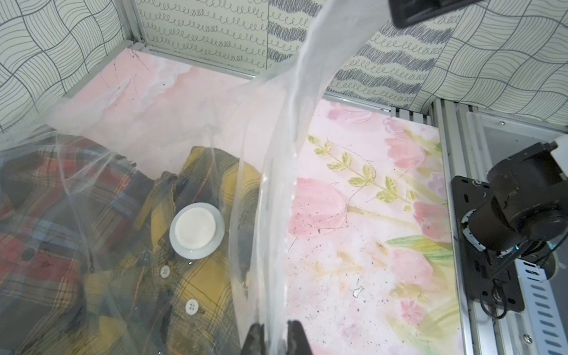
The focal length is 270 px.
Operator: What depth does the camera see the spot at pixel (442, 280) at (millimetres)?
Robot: 376
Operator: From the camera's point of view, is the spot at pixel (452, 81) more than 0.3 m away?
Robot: Yes
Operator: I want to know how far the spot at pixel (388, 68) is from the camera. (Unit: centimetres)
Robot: 58.9
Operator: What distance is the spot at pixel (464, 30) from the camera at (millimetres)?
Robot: 504
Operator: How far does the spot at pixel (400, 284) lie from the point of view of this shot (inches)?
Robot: 14.4
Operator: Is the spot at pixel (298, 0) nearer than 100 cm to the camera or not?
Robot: Yes
